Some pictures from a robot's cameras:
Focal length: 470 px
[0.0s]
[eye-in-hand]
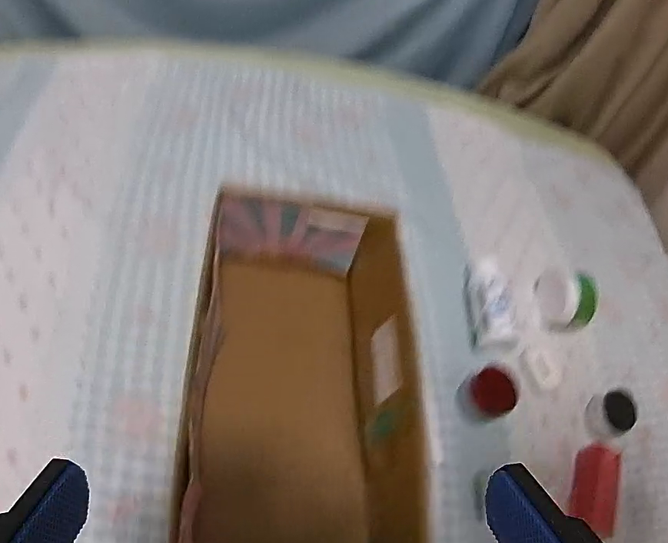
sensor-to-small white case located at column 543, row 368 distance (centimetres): 49.4
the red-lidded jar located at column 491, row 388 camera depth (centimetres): 43.0
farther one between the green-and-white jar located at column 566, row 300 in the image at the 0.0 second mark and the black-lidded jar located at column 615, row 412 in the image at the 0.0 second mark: green-and-white jar
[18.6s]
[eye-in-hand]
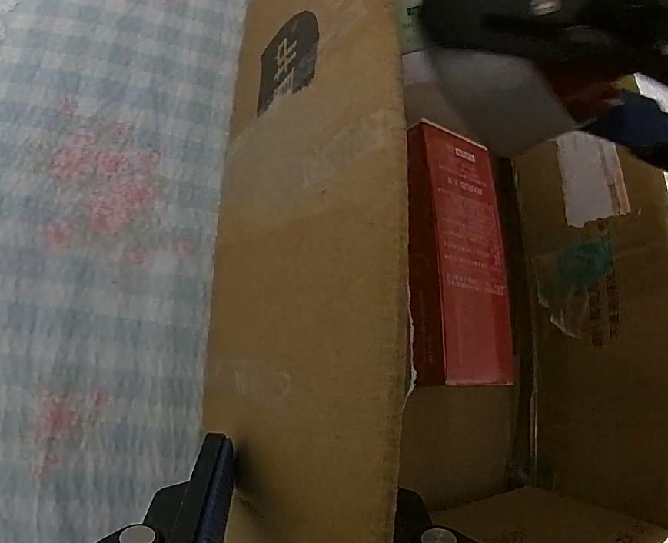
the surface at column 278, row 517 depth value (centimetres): 9.0
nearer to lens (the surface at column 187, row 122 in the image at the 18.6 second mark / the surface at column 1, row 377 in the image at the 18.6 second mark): surface at column 1, row 377 in the image at the 18.6 second mark
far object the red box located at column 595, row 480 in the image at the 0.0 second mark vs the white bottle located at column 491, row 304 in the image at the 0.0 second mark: white bottle
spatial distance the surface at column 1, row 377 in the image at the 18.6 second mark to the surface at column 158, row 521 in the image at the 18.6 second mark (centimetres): 8.7
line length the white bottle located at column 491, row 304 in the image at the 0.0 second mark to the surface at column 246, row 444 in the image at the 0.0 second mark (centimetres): 31.9
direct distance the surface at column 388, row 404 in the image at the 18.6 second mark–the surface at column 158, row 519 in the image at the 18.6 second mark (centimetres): 5.0
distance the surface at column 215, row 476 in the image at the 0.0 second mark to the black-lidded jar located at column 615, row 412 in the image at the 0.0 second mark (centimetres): 44.9
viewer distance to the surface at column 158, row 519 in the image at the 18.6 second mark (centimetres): 7.6
